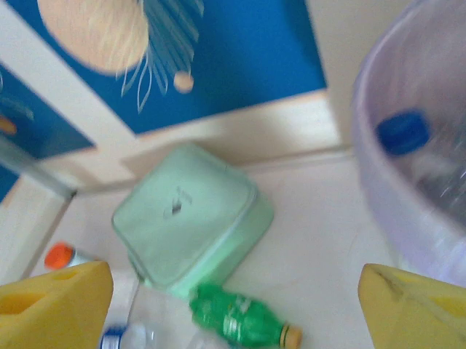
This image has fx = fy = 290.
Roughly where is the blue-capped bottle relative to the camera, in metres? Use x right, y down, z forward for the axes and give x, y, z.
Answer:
[0.112, -0.027, 0.184]
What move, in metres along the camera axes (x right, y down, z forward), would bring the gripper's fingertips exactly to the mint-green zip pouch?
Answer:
[-0.071, 0.039, 0.382]
